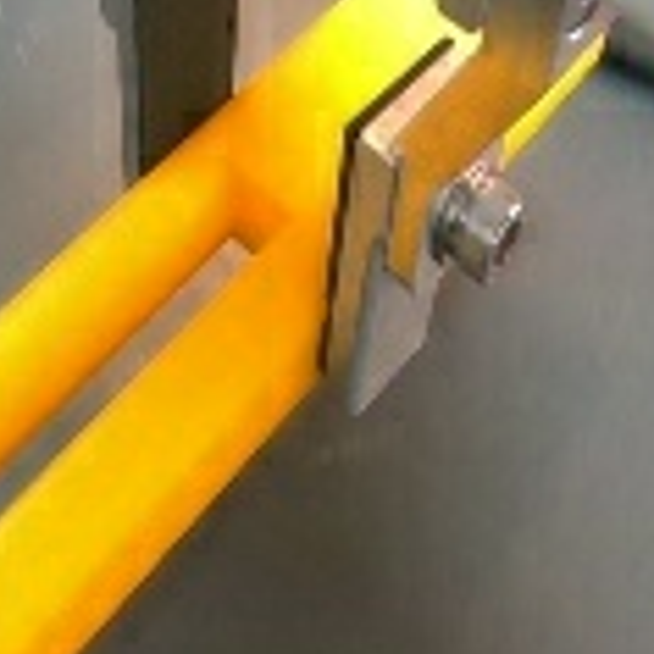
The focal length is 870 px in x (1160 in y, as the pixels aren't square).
I'm wondering how far the spot at pixel x=462, y=290 is from the spot at pixel x=108, y=263. Measure in cm. Just the number.
9
Which has the larger distance to the camera, the spot at pixel x=579, y=268 or the spot at pixel x=357, y=573?
spot at pixel x=579, y=268
I need the actual distance from the spot at pixel x=36, y=640 to the spot at pixel x=180, y=545, not the on-screen one. Measure in cm. Just the number.
6
The spot at pixel x=180, y=545 is how far from the camera? Measure in cm. Just the number.
16
